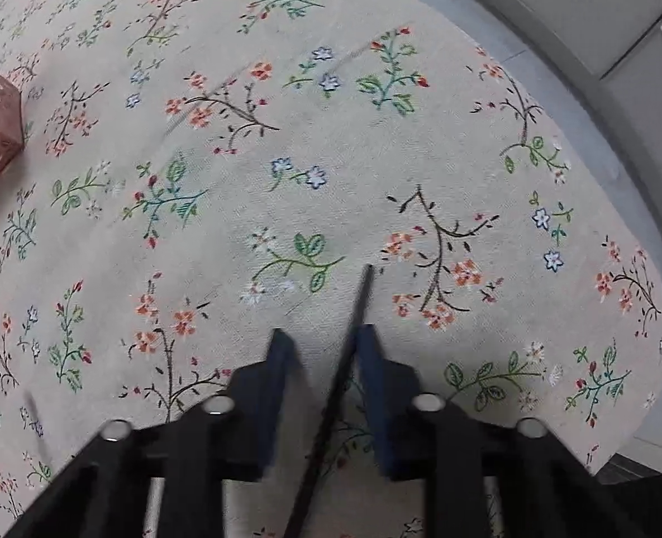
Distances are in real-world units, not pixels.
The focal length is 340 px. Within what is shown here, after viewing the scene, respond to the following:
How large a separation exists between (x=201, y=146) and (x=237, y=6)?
9.2 cm

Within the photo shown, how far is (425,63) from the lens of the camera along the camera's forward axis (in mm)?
133

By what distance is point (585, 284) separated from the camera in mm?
119

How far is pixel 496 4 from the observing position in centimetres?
45.3

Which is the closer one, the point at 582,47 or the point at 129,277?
the point at 129,277

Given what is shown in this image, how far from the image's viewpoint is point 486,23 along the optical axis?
1.578 feet

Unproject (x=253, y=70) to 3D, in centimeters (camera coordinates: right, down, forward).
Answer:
(-3.5, -9.2, 13.7)

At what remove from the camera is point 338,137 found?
131 mm

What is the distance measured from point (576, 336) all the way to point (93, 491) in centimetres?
17.0

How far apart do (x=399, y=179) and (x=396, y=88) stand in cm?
4.3

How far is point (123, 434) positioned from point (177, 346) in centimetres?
6.2

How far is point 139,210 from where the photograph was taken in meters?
0.13

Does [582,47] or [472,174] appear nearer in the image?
[472,174]

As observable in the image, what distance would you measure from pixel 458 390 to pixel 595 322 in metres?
0.07

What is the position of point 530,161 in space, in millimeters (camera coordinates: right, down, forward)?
(87, -45, 126)

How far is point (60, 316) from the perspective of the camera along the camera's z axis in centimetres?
12.7

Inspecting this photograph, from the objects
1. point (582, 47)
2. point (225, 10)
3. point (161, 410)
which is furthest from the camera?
point (582, 47)

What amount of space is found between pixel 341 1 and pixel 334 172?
0.10 meters

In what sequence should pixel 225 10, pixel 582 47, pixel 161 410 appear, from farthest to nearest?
1. pixel 582 47
2. pixel 225 10
3. pixel 161 410

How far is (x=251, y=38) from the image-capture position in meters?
0.14

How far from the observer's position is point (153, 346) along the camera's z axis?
0.12 meters

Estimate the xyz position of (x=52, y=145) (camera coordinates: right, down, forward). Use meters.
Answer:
(-0.159, -0.069, 0.139)
